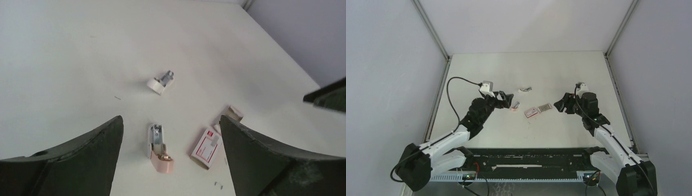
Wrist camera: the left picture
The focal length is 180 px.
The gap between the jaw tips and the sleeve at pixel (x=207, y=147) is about 7.2 inches.
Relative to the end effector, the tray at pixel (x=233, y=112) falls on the right.
